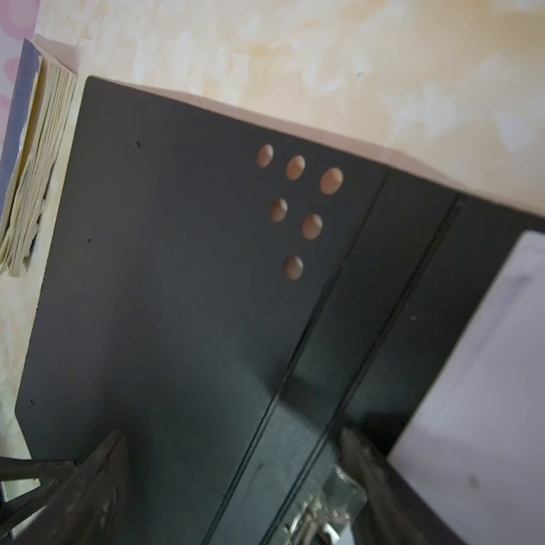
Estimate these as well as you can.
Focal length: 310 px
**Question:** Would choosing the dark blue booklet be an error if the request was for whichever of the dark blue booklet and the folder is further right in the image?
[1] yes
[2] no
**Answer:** [1] yes

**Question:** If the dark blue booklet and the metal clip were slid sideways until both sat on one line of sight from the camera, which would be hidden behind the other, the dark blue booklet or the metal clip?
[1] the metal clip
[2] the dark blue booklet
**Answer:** [2] the dark blue booklet

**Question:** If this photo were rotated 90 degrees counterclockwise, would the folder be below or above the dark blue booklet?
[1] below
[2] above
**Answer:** [2] above

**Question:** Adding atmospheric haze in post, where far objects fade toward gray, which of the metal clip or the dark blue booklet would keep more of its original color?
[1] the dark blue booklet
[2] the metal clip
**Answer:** [2] the metal clip

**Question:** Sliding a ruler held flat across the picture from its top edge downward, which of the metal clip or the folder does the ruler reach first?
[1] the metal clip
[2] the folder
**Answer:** [2] the folder

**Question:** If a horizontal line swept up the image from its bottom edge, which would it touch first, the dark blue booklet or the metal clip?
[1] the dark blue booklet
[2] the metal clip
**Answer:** [2] the metal clip

